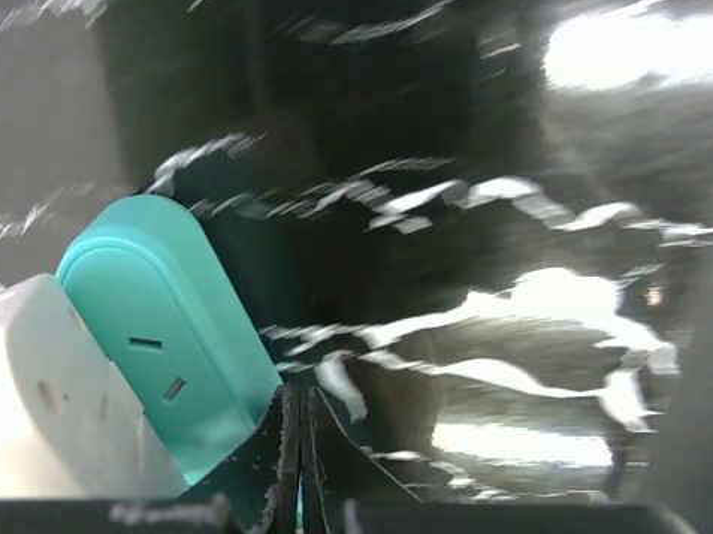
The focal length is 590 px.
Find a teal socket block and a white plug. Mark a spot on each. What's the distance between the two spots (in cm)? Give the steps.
Teal socket block: at (145, 281), depth ≈ 12.2 cm
White plug: at (20, 412), depth ≈ 9.6 cm
Difference in the image plane ≈ 2.7 cm
Depth difference = 12.2 - 9.6 = 2.6 cm
Distance = √(difference in the image plane² + depth difference²) = √(2.7² + 2.6²) = 3.7 cm
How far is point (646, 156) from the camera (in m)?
0.118
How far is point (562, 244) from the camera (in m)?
0.131
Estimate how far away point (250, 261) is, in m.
0.153
